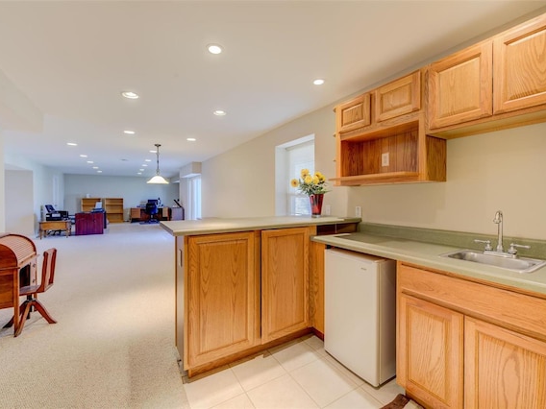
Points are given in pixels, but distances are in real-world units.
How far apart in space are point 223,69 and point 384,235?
2.15 metres

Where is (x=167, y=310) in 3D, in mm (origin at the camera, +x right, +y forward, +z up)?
(-1245, 2849, -1251)

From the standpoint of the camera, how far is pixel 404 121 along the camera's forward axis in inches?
77.8

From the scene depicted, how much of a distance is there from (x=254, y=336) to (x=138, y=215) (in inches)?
491

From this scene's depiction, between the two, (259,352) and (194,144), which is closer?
(259,352)

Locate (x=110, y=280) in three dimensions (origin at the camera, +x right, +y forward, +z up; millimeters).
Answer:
(-2616, 3836, -1224)

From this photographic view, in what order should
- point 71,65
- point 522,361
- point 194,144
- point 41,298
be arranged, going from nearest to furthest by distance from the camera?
point 522,361
point 71,65
point 41,298
point 194,144

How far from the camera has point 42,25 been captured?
155cm

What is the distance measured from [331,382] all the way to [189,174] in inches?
294

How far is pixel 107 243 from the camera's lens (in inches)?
271

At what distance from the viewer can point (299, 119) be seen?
11.5 ft

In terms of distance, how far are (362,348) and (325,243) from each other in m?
0.81

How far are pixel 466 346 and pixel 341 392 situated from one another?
0.86 metres

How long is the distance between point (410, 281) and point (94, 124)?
4585mm

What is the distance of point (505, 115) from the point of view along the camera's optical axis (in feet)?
4.89

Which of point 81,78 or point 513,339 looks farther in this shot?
point 81,78

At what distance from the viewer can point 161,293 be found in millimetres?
3352

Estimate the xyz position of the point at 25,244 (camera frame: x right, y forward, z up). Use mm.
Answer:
(-2698, 2570, -435)

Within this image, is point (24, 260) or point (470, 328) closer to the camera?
point (470, 328)

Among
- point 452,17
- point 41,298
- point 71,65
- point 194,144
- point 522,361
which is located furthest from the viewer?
point 194,144

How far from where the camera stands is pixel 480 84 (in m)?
1.56

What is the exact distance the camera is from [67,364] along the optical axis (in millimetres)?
1870

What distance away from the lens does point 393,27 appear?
5.54 feet
